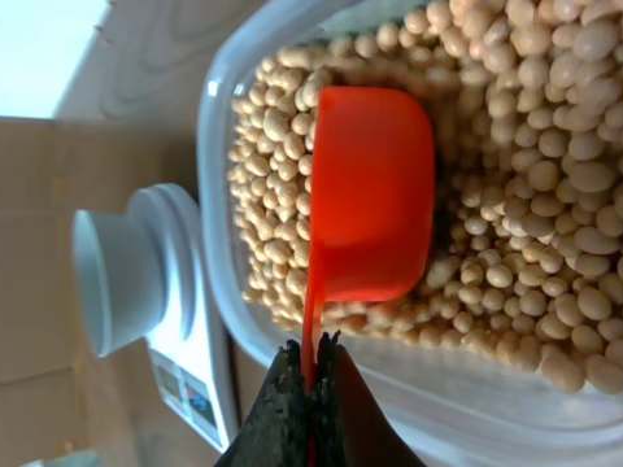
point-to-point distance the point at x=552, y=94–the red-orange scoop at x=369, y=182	4.1 centimetres
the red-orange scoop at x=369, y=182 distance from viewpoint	10.1 centimetres
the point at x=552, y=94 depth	8.5 centimetres
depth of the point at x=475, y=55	9.5 centimetres
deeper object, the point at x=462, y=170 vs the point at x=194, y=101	the point at x=194, y=101
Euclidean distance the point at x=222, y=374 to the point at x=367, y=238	26.1 centimetres
